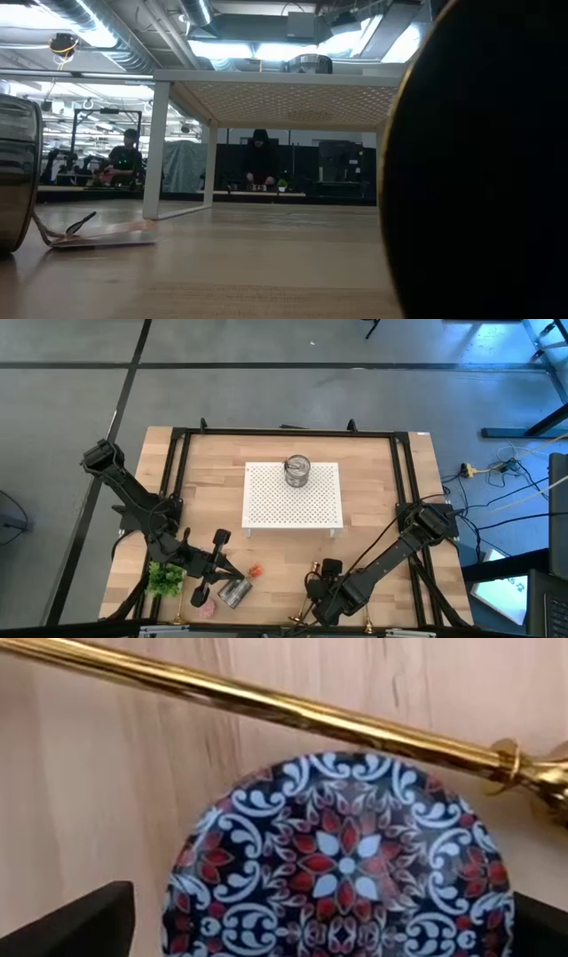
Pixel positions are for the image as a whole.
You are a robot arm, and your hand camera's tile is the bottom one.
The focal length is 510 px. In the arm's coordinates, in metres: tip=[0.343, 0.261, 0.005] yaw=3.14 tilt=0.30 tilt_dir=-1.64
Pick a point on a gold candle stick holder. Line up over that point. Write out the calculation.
Gold candle stick holder: at (203, 682)
Going straight down, the gripper lands at: (311, 903)
Error right in the picture ≈ -0.022 m
Error up in the picture ≈ 0.045 m
Picture right, in the arm's axes = (cos(yaw), sin(yaw)) = (cos(3.14), sin(3.14)) = (-1.000, 0.002)
Picture up, in the arm's axes = (-sin(yaw), cos(yaw)) = (-0.002, -1.000)
Move = error right · picture right + error up · picture up = -0.022 · (-1.000, 0.002) + 0.045 · (-0.002, -1.000) = (0.022, -0.045) m
Target = tip + move = (0.343, 0.261) + (0.022, -0.045) = (0.365, 0.216) m
Length of the move = √(0.022² + (-0.045)²) = 0.050 m
Lined up before moving (within 0.02 m)? 0.050 ≥ 0.02, so no
